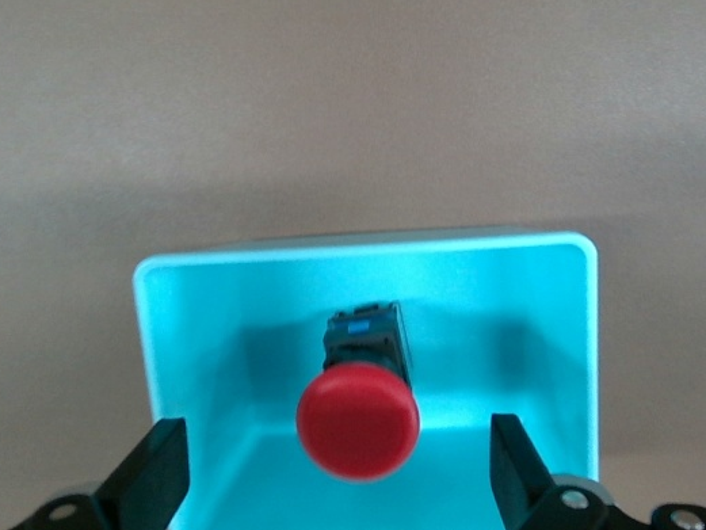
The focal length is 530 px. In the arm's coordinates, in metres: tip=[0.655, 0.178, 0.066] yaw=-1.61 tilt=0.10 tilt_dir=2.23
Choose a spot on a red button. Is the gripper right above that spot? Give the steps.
Red button: pixel (359, 422)
Where the gripper would land: (341, 429)
Gap right in the picture ≈ 0.007 m
Gap up in the picture ≈ 0.005 m
Picture right, in the arm's axes = (cos(yaw), sin(yaw)) = (cos(-1.61), sin(-1.61)) = (-0.039, -0.999)
Picture up, in the arm's axes = (-sin(yaw), cos(yaw)) = (0.999, -0.039)
Move = gap right · picture right + gap up · picture up = 0.007 · (-0.039, -0.999) + 0.005 · (0.999, -0.039) = (0.005, -0.007) m
Goal = tip + move = (0.655, 0.178) + (0.005, -0.007) = (0.660, 0.171) m
Length of the move = √(0.005² + (-0.007)²) = 0.009 m
Lined up (within 0.02 m)? 0.009 < 0.02, so yes
